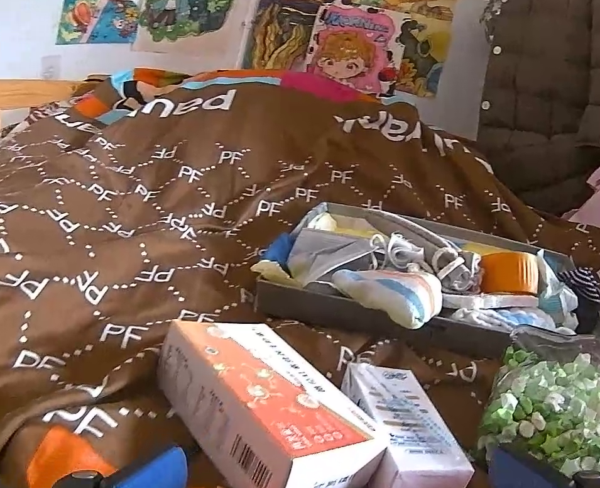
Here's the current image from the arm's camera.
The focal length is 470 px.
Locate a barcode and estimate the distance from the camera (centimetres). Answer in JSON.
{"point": [252, 465], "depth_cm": 20.4}

